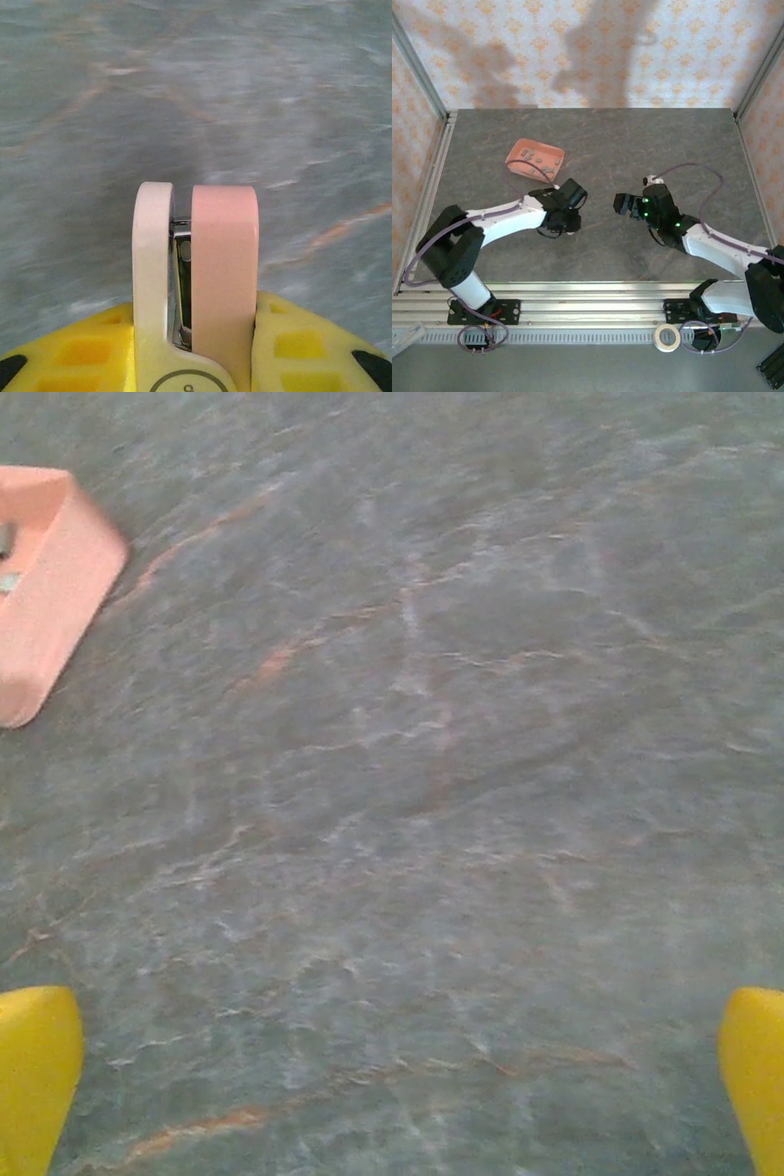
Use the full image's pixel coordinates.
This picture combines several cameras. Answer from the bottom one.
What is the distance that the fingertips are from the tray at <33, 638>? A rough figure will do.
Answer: 29 cm
